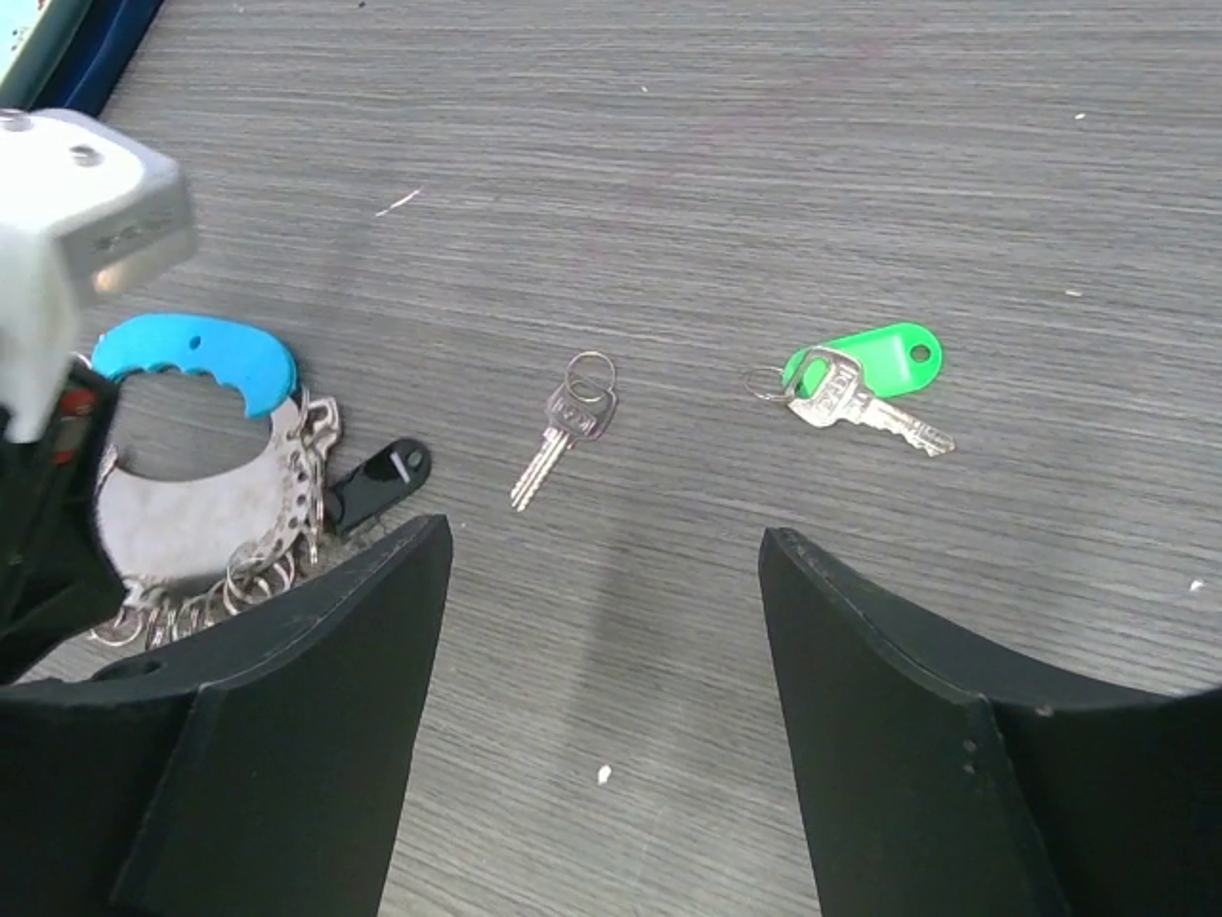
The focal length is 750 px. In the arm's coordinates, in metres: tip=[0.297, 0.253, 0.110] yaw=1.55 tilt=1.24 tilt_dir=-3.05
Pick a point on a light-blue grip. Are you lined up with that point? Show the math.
Light-blue grip: at (239, 354)
Where the gripper would land, going straight down: (695, 611)
Offset right in the image ~ -0.185 m
Offset up in the image ~ 0.110 m
Image right, in the arm's axes = (cos(yaw), sin(yaw)) = (cos(1.55), sin(1.55)) = (0.021, 1.000)
Image up, in the arm's axes = (-sin(yaw), cos(yaw)) = (-1.000, 0.021)
Move = offset right * image right + offset up * image up = -0.185 * (0.021, 1.000) + 0.110 * (-1.000, 0.021) = (-0.114, -0.183) m
Target = tip + move = (0.297, 0.253) + (-0.114, -0.183) = (0.183, 0.070) m
Length of the move = sqrt((-0.114)**2 + (-0.183)**2) = 0.216 m
Lined up (within 0.02 m)? 0.216 >= 0.02, so no
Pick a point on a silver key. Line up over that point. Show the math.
Silver key: at (842, 396)
Where the gripper would land, going straight down: (695, 611)
Offset right in the image ~ 0.051 m
Offset up in the image ~ 0.065 m
Image right, in the arm's axes = (cos(yaw), sin(yaw)) = (cos(1.55), sin(1.55)) = (0.021, 1.000)
Image up, in the arm's axes = (-sin(yaw), cos(yaw)) = (-1.000, 0.021)
Move = offset right * image right + offset up * image up = 0.051 * (0.021, 1.000) + 0.065 * (-1.000, 0.021) = (-0.064, 0.052) m
Target = tip + move = (0.297, 0.253) + (-0.064, 0.052) = (0.233, 0.305) m
Length of the move = sqrt((-0.064)**2 + 0.052**2) = 0.082 m
Lined up before the move (within 0.02 m)? 0.082 >= 0.02, so no
